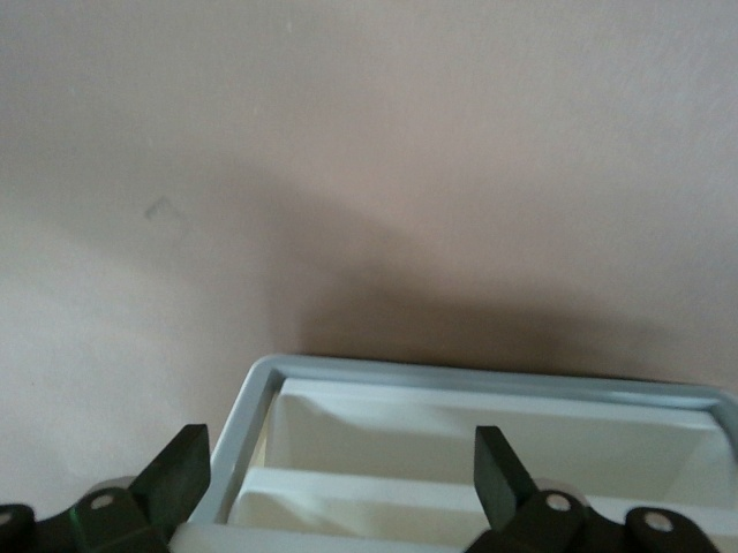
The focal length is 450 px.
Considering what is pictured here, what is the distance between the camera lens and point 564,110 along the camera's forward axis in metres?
0.198

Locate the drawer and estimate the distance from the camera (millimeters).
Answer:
(462, 426), 264 millimeters

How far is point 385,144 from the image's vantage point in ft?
0.708

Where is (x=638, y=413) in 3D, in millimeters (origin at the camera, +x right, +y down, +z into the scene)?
(150, 74, 250)

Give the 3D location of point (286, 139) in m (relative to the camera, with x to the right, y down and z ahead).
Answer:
(-0.043, -0.070, 0.221)

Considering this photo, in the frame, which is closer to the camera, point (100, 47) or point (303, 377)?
point (100, 47)

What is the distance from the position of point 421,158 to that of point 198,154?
4.53 inches

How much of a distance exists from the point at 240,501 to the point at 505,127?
8.21 inches

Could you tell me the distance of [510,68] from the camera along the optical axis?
0.632ft

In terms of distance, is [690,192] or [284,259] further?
[284,259]

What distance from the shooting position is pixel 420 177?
0.727 ft

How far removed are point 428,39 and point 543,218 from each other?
100 mm

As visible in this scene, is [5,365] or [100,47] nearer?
[100,47]

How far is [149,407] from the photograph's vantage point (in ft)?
1.092

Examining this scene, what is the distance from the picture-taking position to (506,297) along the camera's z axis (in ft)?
0.813

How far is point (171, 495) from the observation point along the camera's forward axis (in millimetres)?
122

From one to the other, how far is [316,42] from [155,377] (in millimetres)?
249

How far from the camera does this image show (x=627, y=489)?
10.91 inches
